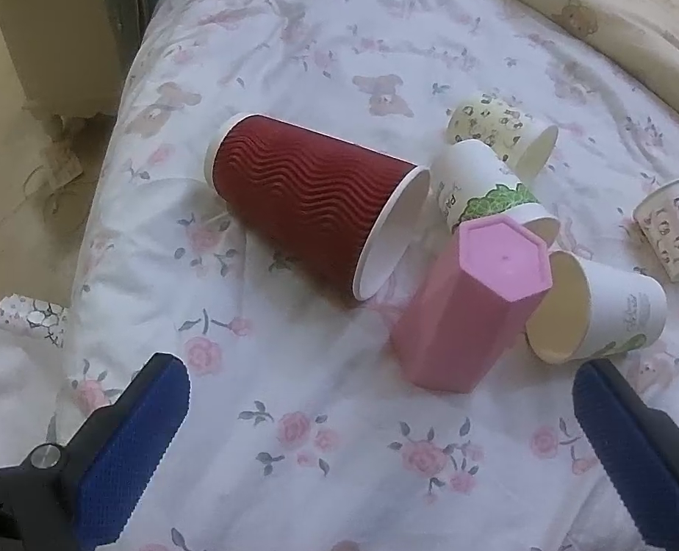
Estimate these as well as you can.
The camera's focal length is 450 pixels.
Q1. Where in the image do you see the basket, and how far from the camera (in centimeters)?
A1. The camera can't see the basket from here.

Q2. At which pixel can you see a floral white bedsheet, and how far away, in centimeters?
A2. (378, 66), 41 cm

